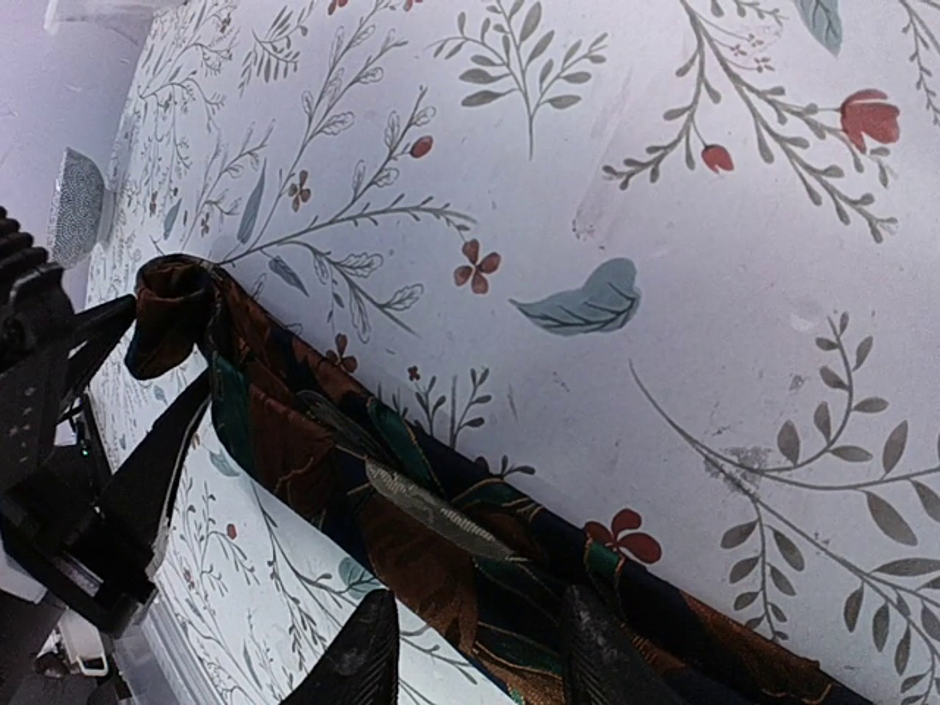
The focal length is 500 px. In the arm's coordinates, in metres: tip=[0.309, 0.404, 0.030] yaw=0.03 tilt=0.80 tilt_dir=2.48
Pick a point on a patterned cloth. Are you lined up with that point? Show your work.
Patterned cloth: at (467, 551)
Spot straight below the gripper: (500, 592)
Gap right in the picture ~ -0.008 m
Gap up in the picture ~ 0.008 m
Picture right, in the arm's axes = (cos(yaw), sin(yaw)) = (cos(0.03), sin(0.03)) = (1.000, 0.030)
Picture up, in the arm's axes = (-sin(yaw), cos(yaw)) = (-0.030, 1.000)
Move = gap right * picture right + gap up * picture up = -0.008 * (1.000, 0.030) + 0.008 * (-0.030, 1.000) = (-0.008, 0.008) m
Target = tip + move = (0.309, 0.404) + (-0.008, 0.008) = (0.301, 0.412) m
Distance to move = sqrt((-0.008)**2 + 0.008**2) = 0.011 m
Lined up (within 0.02 m)? 0.011 < 0.02, so yes
